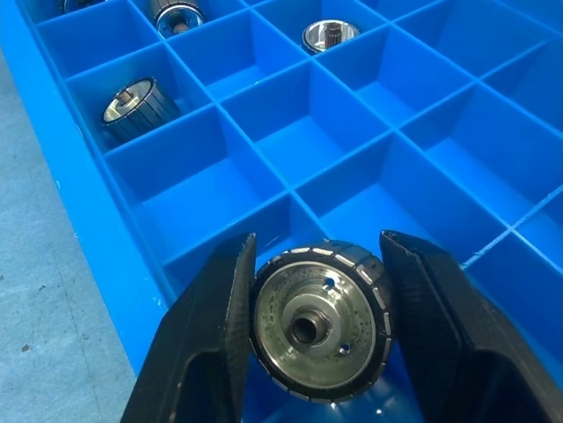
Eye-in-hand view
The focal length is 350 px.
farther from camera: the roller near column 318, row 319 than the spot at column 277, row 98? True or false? false
